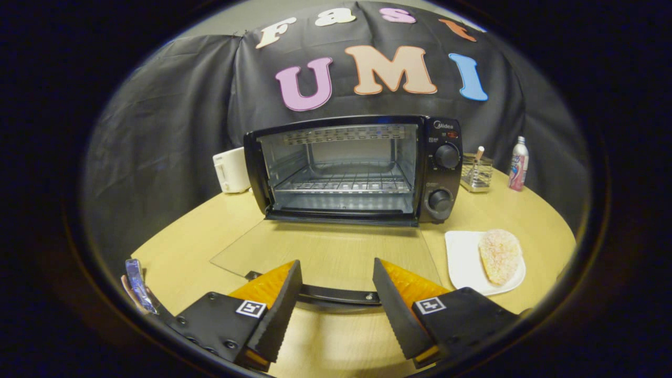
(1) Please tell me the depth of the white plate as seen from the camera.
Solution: 7.1 inches.
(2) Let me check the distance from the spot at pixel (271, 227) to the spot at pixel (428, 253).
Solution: 10.8 inches.
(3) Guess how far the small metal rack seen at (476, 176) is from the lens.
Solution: 14.1 inches.
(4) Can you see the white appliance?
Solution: Yes.
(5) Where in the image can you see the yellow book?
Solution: Not in this picture.
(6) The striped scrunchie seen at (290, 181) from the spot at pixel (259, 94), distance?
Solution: Striped scrunchie not visible.
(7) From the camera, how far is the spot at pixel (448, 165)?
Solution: 7.6 inches.
